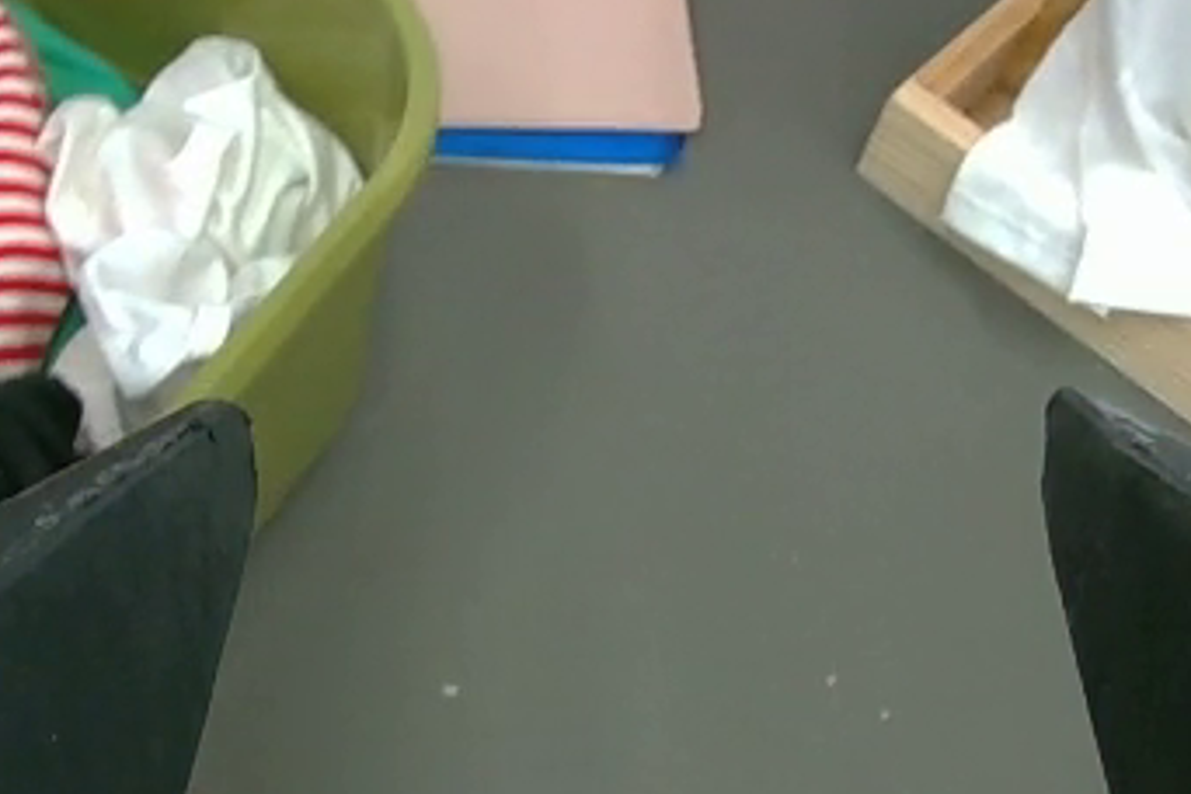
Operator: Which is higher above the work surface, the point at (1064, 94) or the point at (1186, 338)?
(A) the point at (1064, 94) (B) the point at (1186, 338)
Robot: A
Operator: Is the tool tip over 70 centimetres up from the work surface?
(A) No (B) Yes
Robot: A
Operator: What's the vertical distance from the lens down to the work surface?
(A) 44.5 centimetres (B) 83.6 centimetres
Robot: A
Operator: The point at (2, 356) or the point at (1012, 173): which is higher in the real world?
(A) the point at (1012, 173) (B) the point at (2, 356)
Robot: B
